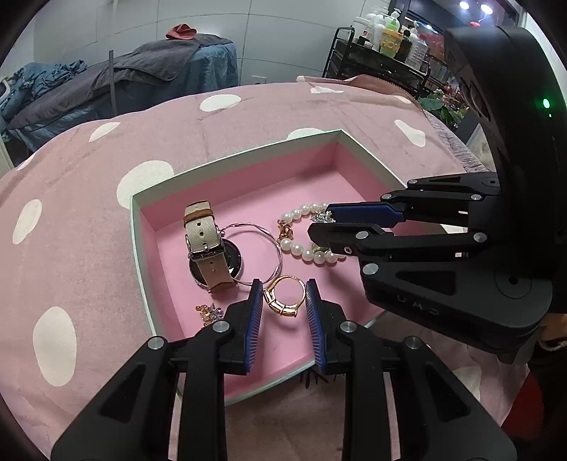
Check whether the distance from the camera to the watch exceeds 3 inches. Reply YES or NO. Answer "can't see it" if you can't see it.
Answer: YES
